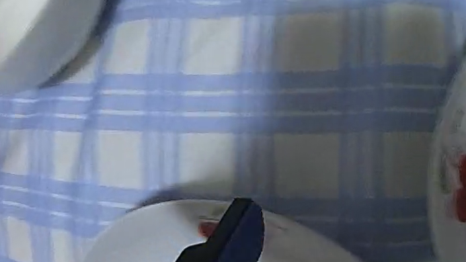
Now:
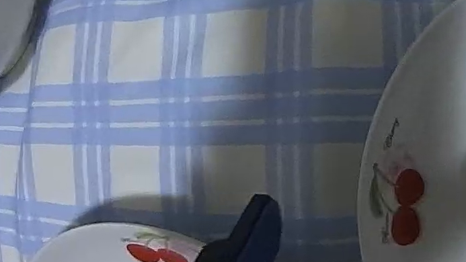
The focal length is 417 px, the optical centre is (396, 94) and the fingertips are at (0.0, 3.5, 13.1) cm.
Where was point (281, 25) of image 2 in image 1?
[353, 28]
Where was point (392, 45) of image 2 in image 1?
[453, 48]
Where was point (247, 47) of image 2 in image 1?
[322, 46]
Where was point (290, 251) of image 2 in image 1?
[359, 229]
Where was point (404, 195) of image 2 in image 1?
[465, 177]
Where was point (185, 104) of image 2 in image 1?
[260, 96]
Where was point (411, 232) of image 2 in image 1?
out of view
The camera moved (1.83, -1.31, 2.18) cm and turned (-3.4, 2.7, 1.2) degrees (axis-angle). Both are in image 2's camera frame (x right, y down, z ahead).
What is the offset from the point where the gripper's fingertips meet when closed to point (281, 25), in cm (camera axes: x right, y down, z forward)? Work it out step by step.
In image 1: (353, 28)
Lens distortion: too large to triangulate
Depth ≈ 16.7 cm
Right of the camera ≈ -4.8 cm
Down from the camera ≈ -2.9 cm
From the fingertips = (right, down, depth) - fingertips = (-4.8, -2.9, 16.7) - (0.0, 3.5, 13.1) = (-4.8, -6.4, 3.6) cm
Between the fingers? no
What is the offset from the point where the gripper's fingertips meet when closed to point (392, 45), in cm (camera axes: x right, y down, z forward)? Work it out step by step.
In image 1: (453, 48)
Lens distortion: small
Corrected for the turn = (453, 48) rotated by (3.4, -2.7, -1.2) degrees = (432, 22)
Disparity in x = 432 - 392 = 40 px
Pixels from centre = 432 - 396 = 36 px
Depth = (focal length · move right - pixels from centre · move ahead) / disparity = (417 · 1.83 - 36 · 2.18) / 40 = (763.11 - 78.48) / 40 = 684.63 / 40 = 17.1 cm
Right of the camera = (x - centre x) · depth / focal length = (392 - 396) · 17.1 / 417 = -0.2 cm
Down from the camera = (y - centre y) · depth / focal length = (45 - 94) · 17.1 / 417 = -2.0 cm
From the fingertips = (right, down, depth) - fingertips = (-0.2, -2.0, 17.1) - (0.0, 3.5, 13.1) = (-0.2, -5.5, 4.0) cm
Between the fingers? no
